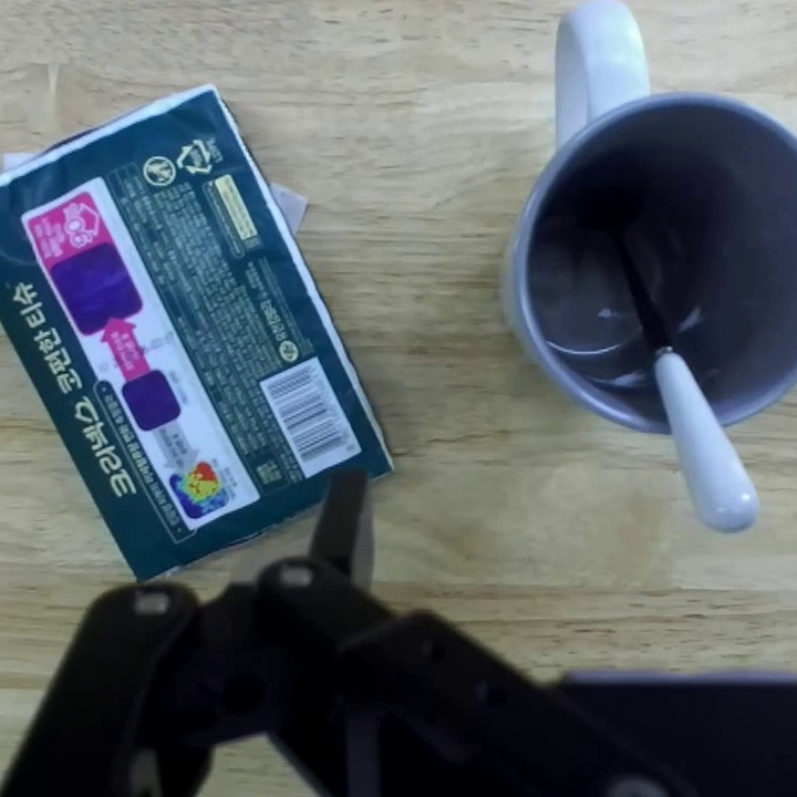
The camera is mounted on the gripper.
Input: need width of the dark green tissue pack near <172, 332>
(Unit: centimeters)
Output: 10.9 centimeters
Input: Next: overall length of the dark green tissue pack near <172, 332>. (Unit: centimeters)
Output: 15.9 centimeters
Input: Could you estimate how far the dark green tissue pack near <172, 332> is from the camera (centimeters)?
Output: 29.7 centimeters
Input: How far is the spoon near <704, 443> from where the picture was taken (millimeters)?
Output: 183 millimeters
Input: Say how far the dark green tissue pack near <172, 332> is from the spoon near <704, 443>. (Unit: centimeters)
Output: 19.7 centimeters
